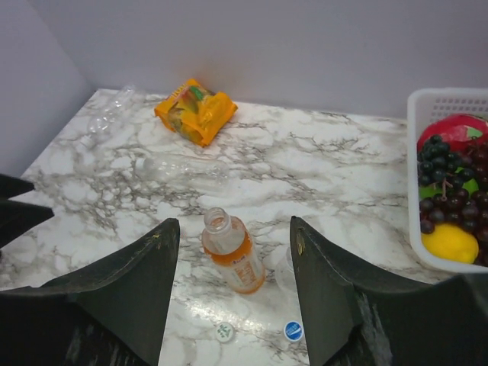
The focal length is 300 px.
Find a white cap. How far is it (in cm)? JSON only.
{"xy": [223, 331], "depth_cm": 47.1}
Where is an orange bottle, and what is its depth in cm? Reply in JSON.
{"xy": [232, 256], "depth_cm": 35.9}
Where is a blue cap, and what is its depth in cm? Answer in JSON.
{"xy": [293, 330], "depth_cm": 44.1}
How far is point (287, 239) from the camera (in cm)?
54.1
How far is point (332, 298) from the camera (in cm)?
7.7
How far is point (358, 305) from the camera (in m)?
0.059
